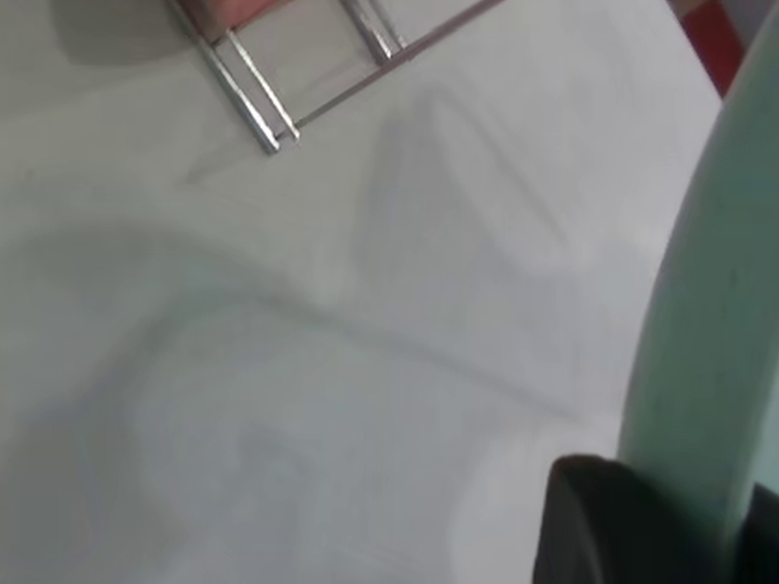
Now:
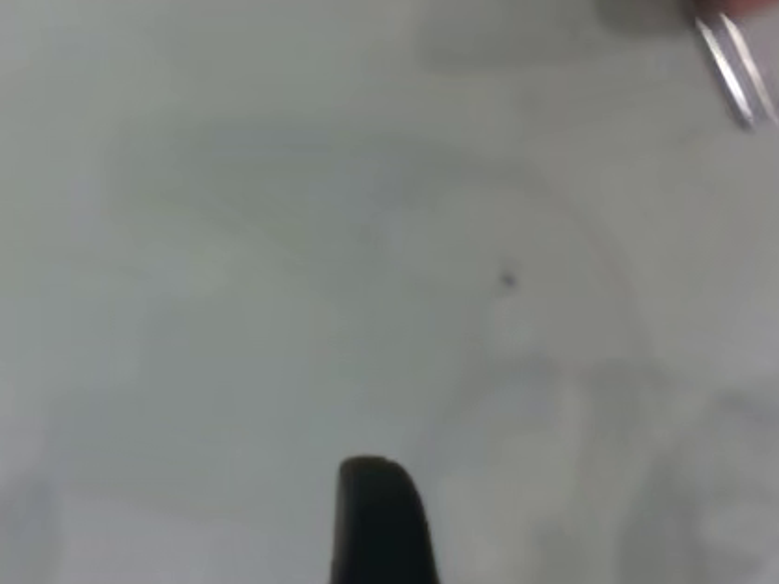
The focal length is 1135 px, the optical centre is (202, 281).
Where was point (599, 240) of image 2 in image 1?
[106, 320]
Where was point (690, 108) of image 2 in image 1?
[201, 133]
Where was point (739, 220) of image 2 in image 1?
[281, 256]
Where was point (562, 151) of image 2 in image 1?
[38, 215]
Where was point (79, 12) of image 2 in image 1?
out of view
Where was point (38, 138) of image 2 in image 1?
out of view
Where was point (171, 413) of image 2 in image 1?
out of view
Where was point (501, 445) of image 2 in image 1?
out of view
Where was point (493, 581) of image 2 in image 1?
out of view
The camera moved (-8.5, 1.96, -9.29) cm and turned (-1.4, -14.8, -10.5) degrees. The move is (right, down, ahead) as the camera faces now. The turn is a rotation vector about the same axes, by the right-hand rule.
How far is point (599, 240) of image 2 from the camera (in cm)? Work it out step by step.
In image 1: (106, 320)
Lens distortion: small
With the camera's turn undone = (106, 320) rotated by (1.4, 14.8, 10.5) degrees = (397, 301)
Shift in x = 397 − 599 = -202 px
Pixels from centre = 397 − 202 = 195 px
Depth = (focal length × move right − pixels from centre × move ahead) ÷ shift = (1135 × (-8.5) − 195 × (-9.29)) ÷ (-202) = (-9647.5 − (-1811.55)) ÷ (-202) = -7835.95 ÷ (-202) = 38.8 cm
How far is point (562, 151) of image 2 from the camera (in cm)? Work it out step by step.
In image 1: (38, 215)
Lens distortion: small
With the camera's turn undone = (38, 215) rotated by (1.4, 14.8, 10.5) degrees = (349, 185)
Shift in x = 349 − 562 = -213 px
Pixels from centre = 349 − 202 = 147 px
Depth = (focal length × move right − pixels from centre × move ahead) ÷ shift = (1135 × (-8.5) − 147 × (-9.29)) ÷ (-213) = (-9647.5 − (-1365.63)) ÷ (-213) = -8281.87 ÷ (-213) = 38.9 cm
